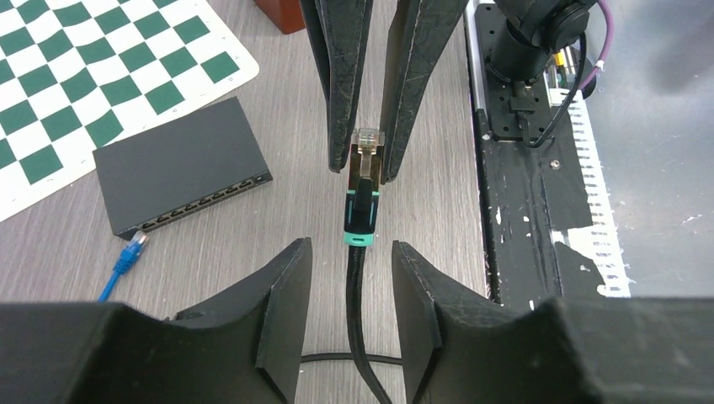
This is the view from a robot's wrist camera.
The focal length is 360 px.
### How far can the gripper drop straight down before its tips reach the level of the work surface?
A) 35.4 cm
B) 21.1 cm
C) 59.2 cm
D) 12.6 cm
B)

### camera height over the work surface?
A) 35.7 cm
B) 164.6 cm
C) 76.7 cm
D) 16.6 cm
A)

